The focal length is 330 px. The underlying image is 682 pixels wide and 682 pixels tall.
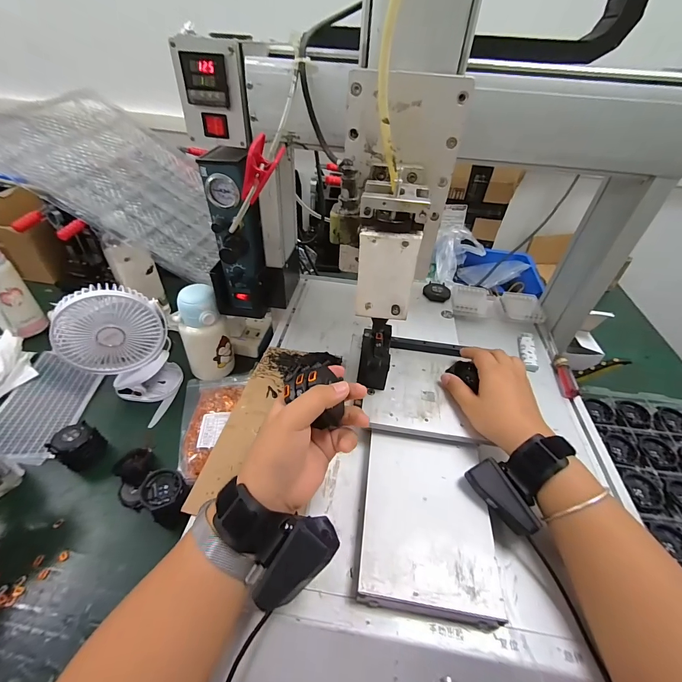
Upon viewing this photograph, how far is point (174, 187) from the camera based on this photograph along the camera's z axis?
71.1 centimetres

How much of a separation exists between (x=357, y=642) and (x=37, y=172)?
0.769 meters

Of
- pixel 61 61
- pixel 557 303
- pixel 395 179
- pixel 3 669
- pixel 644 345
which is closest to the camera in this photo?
pixel 395 179

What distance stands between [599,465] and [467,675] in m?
0.270

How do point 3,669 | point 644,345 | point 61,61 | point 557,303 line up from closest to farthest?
point 3,669 < point 557,303 < point 644,345 < point 61,61

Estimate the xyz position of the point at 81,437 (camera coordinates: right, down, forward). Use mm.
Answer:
(-374, 139, 481)

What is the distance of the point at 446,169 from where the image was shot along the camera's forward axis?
0.329 meters

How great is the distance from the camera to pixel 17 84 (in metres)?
1.150

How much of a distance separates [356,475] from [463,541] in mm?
120

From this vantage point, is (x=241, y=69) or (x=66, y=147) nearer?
(x=241, y=69)

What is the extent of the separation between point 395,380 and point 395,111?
287 mm

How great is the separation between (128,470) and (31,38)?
1174 mm

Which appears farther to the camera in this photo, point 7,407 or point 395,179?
point 7,407

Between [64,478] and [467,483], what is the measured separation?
549 millimetres

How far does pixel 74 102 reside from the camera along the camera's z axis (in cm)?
65.2

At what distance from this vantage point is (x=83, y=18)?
3.038 feet

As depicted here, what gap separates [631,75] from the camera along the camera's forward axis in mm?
368

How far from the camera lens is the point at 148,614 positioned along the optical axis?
0.234m

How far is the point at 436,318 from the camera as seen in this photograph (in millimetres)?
551

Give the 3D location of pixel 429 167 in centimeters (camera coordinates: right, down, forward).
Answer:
(8.7, -17.1, 32.9)

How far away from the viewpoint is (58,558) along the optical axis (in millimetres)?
416

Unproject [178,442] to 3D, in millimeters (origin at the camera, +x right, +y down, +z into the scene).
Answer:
(-264, 165, 542)

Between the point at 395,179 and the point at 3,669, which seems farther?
the point at 3,669
